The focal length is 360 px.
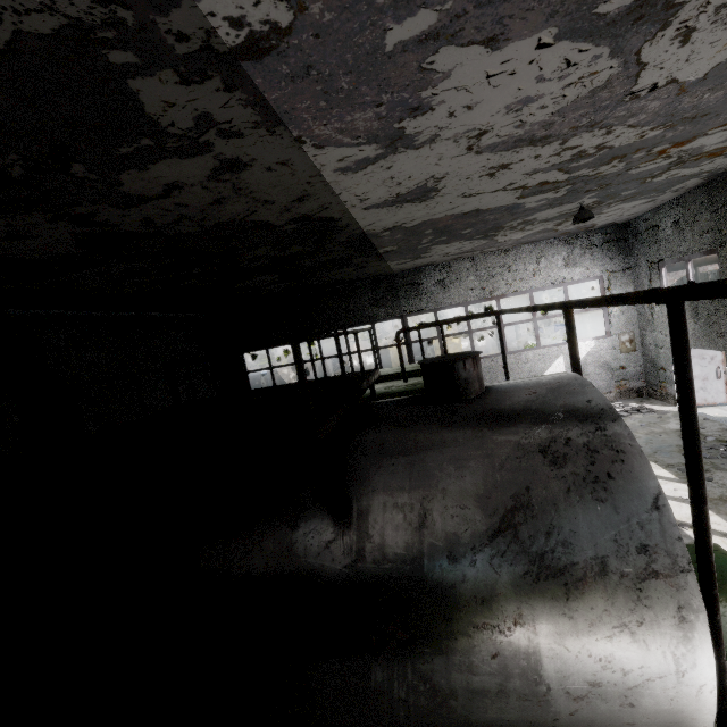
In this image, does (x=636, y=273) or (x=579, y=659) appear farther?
(x=636, y=273)

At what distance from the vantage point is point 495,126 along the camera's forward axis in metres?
4.61

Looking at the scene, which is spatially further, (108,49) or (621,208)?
(621,208)

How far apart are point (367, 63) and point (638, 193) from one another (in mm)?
10092

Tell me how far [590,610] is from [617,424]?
1.52 m

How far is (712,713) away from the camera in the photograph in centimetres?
266

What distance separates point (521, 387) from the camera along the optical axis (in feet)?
13.4

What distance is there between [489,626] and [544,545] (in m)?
0.77

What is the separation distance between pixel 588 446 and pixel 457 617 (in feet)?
5.91

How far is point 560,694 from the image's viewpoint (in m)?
2.81

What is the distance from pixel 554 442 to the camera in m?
3.28

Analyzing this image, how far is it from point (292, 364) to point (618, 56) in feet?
49.3

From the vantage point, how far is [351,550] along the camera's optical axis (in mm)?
3215

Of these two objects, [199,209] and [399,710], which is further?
[199,209]

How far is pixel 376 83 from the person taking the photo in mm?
3369

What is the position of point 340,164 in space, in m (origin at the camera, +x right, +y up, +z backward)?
(-0.31, 2.64, -4.80)

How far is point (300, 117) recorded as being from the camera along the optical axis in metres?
3.66

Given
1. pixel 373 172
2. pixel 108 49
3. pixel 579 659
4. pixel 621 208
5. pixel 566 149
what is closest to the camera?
pixel 108 49

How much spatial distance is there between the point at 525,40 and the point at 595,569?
14.5ft

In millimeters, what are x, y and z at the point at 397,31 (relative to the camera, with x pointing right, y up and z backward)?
(260, 2574, -2816)

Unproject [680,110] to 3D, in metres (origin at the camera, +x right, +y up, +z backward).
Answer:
(4.52, 3.60, -5.18)

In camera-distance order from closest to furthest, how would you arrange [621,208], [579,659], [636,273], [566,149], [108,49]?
1. [108,49]
2. [579,659]
3. [566,149]
4. [621,208]
5. [636,273]

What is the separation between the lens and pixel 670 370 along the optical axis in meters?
12.8
